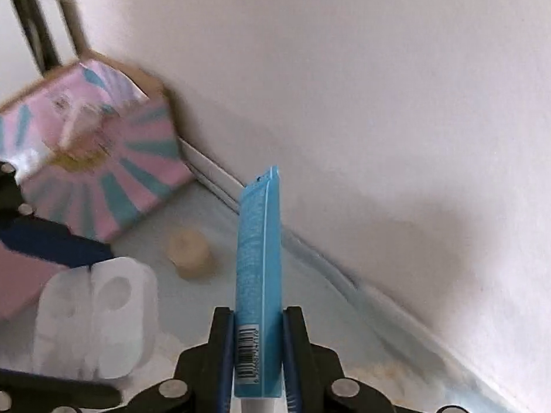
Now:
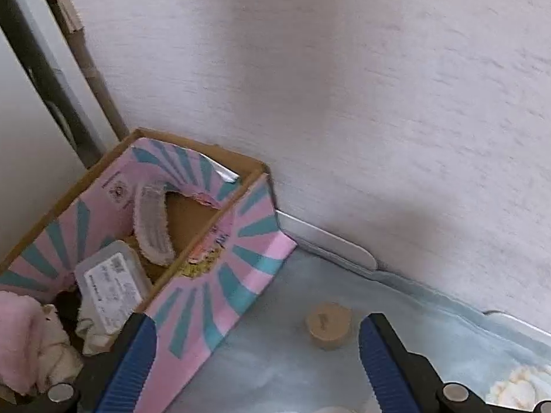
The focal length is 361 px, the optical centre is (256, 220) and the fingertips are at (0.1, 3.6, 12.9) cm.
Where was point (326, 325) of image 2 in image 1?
[183, 250]
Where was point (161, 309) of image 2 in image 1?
[35, 192]
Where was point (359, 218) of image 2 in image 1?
[253, 162]
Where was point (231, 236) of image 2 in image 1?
[118, 146]
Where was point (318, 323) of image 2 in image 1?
[177, 246]
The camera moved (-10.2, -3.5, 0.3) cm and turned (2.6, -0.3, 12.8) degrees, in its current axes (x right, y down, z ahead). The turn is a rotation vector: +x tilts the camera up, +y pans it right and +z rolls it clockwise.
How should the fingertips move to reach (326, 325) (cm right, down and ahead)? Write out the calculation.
Same point in image 1: (183, 250)
Lens distortion: small
With the camera's turn undone = (183, 250) rotated by (-2.6, 0.3, -12.8) degrees = (195, 282)
Parallax in x = 195 − 326 = -131 px
Pixels from centre = 195 − 256 = -61 px
Depth = (focal length × move right − pixels from centre × move ahead) / parallax = (361 × (-10.2) − (-61) × 0.3) / (-131) = (-3682.2 − (-18.3)) / (-131) = -3663.9 / (-131) = 28.0 cm
Right of the camera ≈ 5.7 cm
Down from the camera ≈ 8.4 cm
From the fingertips = (right, down, depth) − fingertips = (5.7, 8.4, 28.0) − (0.1, 3.6, 12.9) = (5.6, 4.8, 15.1) cm
Is that point where the fingertips would close? no
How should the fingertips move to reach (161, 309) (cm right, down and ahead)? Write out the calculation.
Same point in image 1: (35, 192)
Lens distortion: too large to triangulate
Estimated depth ≈ 23.5 cm
Right of the camera ≈ -6.5 cm
Down from the camera ≈ 6.1 cm
From the fingertips = (right, down, depth) − fingertips = (-6.5, 6.1, 23.5) − (0.1, 3.6, 12.9) = (-6.6, 2.5, 10.6) cm
Is that point where the fingertips would close? no
